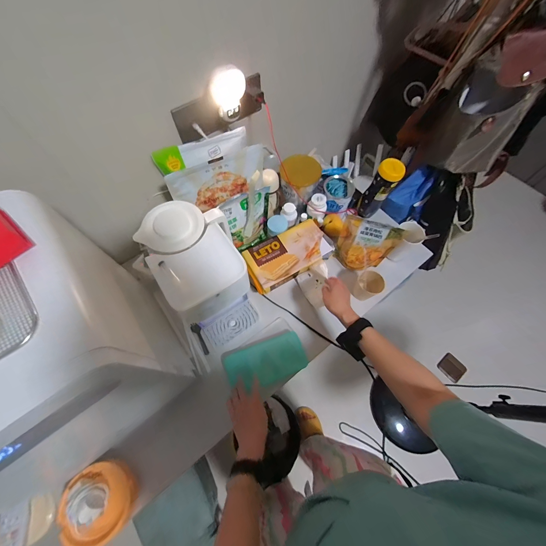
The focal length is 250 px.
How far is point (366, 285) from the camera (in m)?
0.698
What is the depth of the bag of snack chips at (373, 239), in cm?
72.5
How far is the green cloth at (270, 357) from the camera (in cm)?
65.5
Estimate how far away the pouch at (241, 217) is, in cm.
74.5
